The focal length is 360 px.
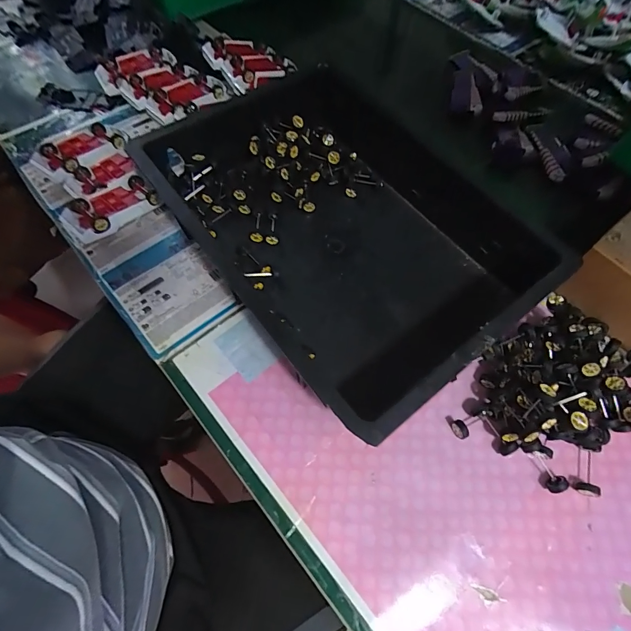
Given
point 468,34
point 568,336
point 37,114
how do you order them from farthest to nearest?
point 468,34, point 37,114, point 568,336

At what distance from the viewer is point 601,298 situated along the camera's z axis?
0.408 meters

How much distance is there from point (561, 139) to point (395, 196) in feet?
1.147

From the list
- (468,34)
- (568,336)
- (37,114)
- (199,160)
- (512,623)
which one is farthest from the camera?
(468,34)

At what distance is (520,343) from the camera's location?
1.301 feet

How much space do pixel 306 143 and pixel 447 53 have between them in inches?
21.20

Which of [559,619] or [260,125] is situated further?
[260,125]

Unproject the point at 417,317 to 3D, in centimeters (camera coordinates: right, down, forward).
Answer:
(12.6, 0.2, 43.5)

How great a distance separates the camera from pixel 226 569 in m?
0.412

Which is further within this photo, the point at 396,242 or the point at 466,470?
the point at 396,242

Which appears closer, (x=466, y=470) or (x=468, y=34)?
(x=466, y=470)

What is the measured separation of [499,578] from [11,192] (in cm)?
108.4

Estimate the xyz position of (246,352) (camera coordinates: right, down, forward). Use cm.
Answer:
(-8.0, 4.4, 42.2)

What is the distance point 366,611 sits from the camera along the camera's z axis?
31.1 cm

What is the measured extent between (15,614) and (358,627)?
0.824 ft

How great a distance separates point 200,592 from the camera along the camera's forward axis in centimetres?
38.7

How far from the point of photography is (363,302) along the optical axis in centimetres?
44.5

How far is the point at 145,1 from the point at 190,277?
0.569m

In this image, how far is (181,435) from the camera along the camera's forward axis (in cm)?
89.8

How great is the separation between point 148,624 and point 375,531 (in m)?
0.222

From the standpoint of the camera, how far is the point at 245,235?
18.94 inches

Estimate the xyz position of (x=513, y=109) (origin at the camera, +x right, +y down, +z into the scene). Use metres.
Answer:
(0.340, -0.353, 0.609)

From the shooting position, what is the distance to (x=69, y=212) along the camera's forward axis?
0.467 m
